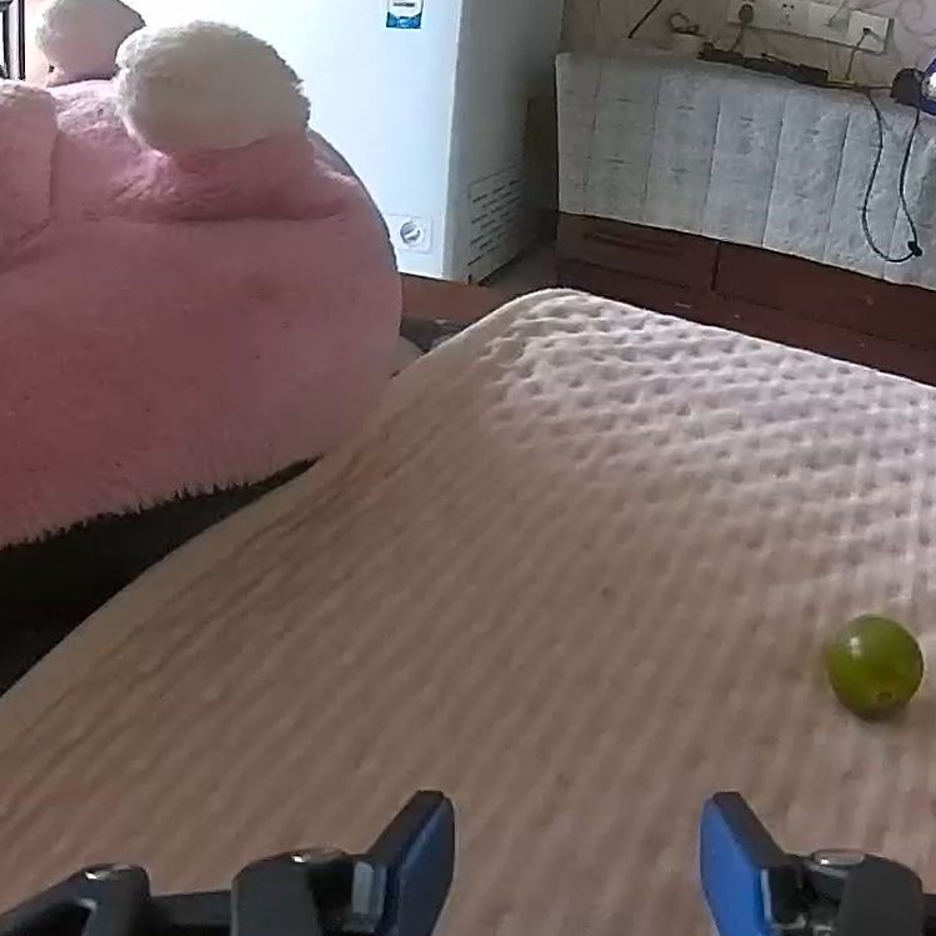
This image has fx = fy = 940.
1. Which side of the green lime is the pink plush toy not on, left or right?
right
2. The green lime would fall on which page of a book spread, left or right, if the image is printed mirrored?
left
